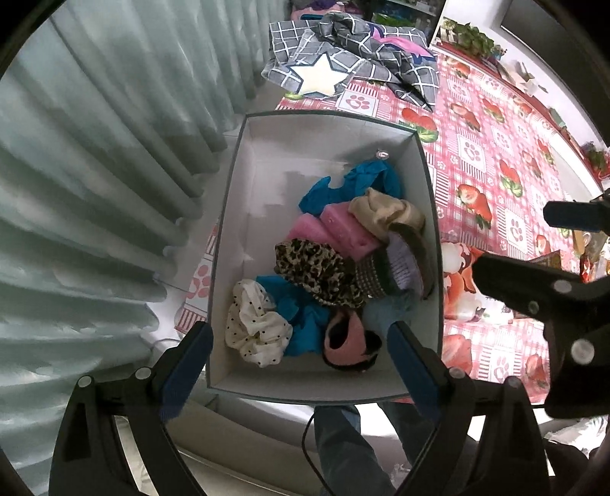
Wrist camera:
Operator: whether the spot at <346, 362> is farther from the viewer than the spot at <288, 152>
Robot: no
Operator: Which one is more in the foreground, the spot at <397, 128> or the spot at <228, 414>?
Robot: the spot at <397, 128>
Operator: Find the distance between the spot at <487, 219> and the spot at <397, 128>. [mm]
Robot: approximately 242 millimetres
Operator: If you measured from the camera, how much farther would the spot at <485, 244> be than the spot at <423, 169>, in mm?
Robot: approximately 77 millimetres
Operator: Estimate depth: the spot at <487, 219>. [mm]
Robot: approximately 307 millimetres
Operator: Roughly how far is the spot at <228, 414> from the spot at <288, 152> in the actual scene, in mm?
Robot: approximately 894 millimetres
